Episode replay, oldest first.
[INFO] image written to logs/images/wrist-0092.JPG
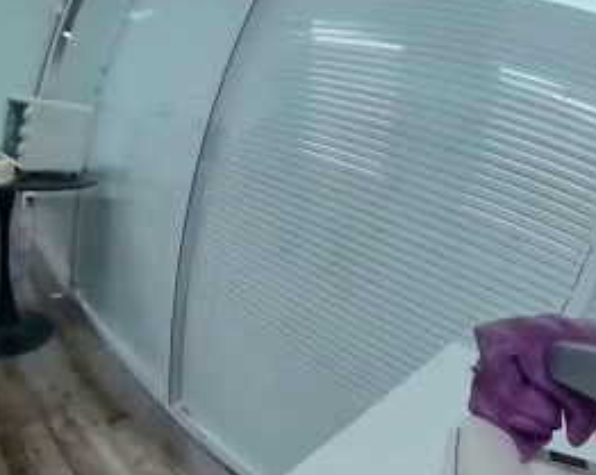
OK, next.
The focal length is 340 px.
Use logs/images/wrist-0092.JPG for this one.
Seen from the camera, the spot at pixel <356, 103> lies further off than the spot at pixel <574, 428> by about 65 cm.
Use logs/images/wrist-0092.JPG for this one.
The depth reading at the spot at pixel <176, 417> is 133 cm.
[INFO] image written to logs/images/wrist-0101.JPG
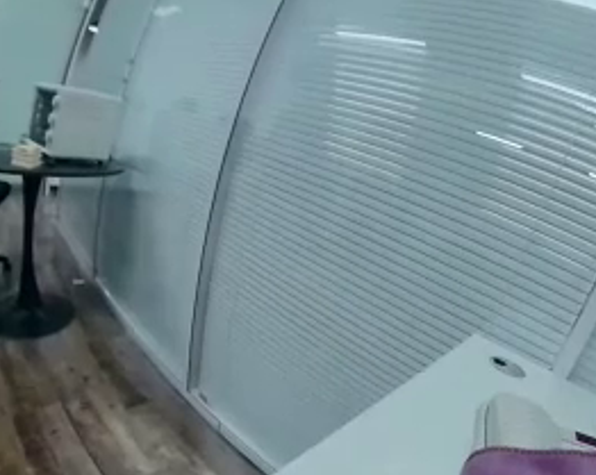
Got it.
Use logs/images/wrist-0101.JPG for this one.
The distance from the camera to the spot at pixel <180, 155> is 139 cm.
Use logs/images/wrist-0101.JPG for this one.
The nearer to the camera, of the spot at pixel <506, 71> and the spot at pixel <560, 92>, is the spot at pixel <560, 92>.
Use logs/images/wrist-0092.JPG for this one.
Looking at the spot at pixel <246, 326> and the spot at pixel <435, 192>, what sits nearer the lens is the spot at pixel <435, 192>.
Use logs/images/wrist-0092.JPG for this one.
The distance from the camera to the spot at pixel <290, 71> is 94 cm.
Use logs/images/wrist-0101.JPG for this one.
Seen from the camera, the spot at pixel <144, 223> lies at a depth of 161 cm.
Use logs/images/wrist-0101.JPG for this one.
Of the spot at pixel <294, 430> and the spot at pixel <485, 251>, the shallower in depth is the spot at pixel <485, 251>.
